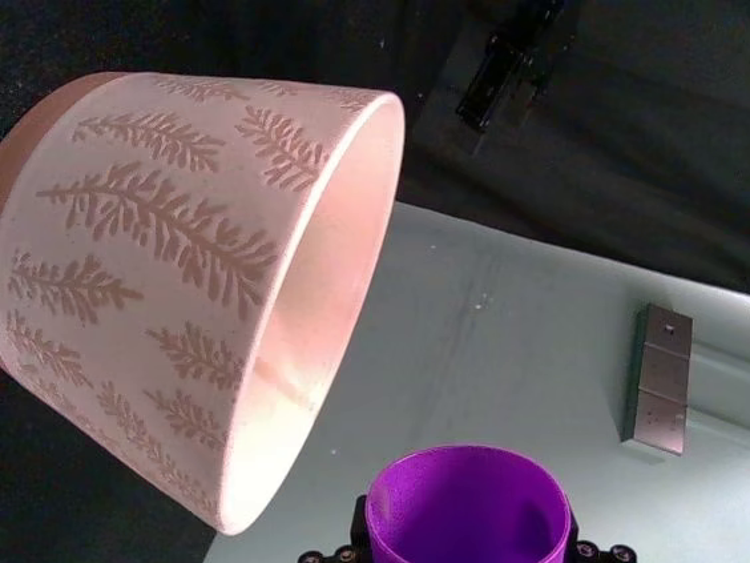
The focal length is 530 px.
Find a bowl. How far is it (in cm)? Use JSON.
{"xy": [201, 280], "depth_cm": 9.9}
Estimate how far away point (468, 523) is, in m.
0.161
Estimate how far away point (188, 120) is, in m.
0.111
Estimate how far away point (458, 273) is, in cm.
92.8
